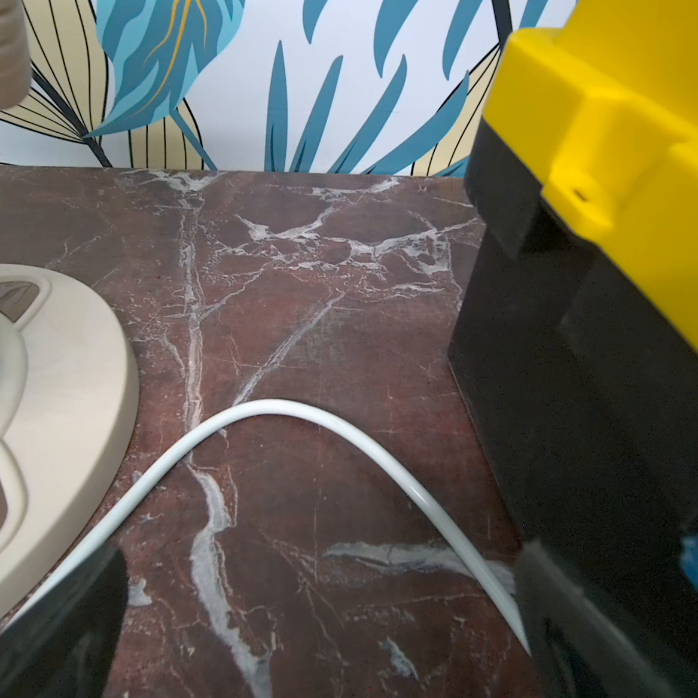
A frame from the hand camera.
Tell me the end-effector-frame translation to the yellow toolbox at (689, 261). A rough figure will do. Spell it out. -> seventy-three millimetres to the right, then sixty-four millimetres up, then sixteen millimetres forward
